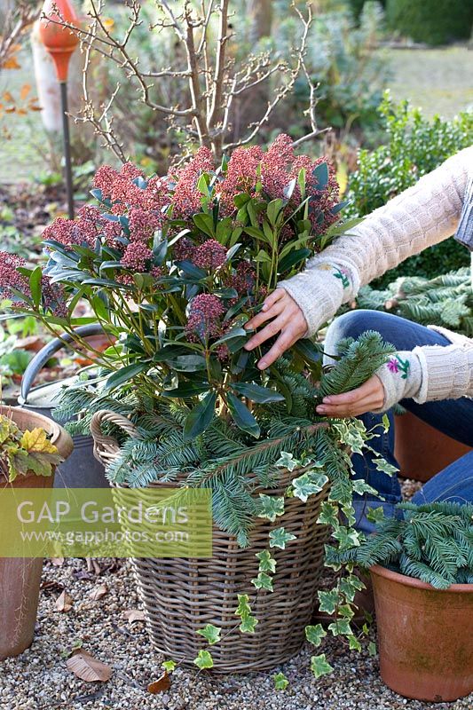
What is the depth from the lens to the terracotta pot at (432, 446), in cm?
281.2
